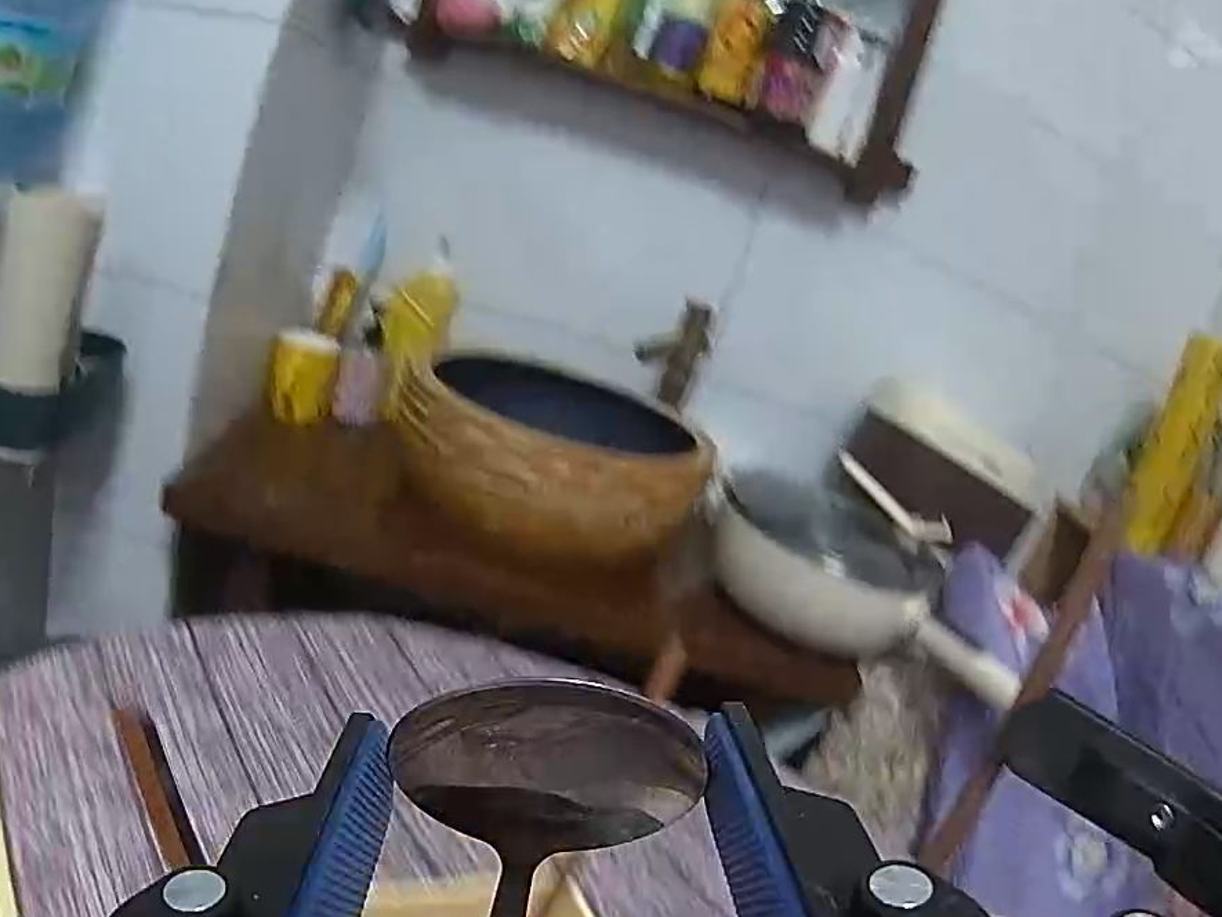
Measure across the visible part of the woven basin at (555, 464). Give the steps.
Physical span: about 33.6 cm
Opposite edges: (397, 411), (687, 511)
Apparent span = sqrt((687 - 397)^2 + (511 - 411)^2) = 307 px
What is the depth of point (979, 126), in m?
1.084
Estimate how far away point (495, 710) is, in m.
0.115
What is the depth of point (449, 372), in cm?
104.1
